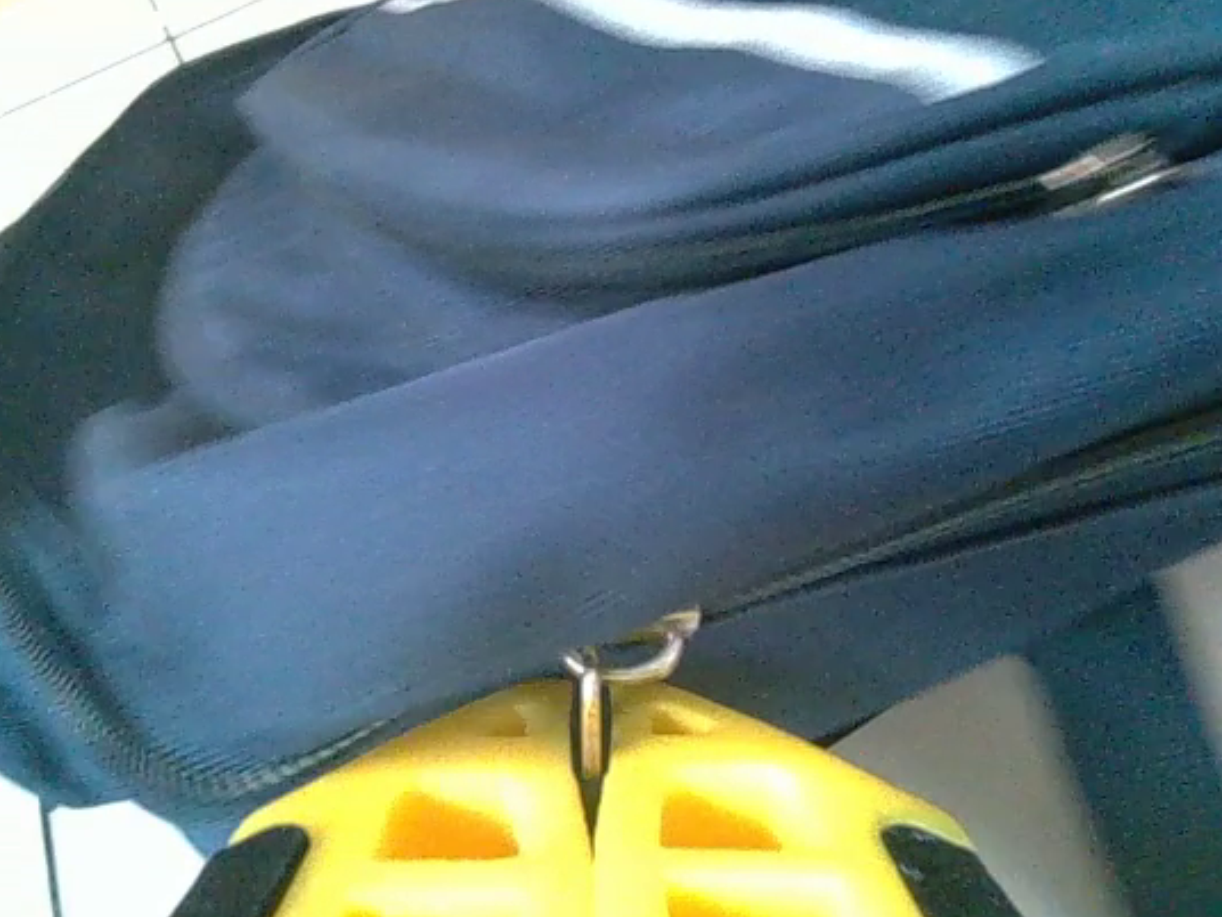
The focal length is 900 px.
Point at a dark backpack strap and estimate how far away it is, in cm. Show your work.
Location: (1111, 676)
Opposite edges: (1090, 810), (1215, 761)
Span in the image = √((1215 − 1090)² + (810 − 761)²) = 134 px
True span ≈ 2.5 cm
Distance from the camera = focal length × true span ÷ span in the image = 900 × 2.5 ÷ 134 = 16.8 cm
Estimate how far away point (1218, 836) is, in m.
0.157
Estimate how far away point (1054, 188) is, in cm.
9.4
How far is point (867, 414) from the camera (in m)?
0.084
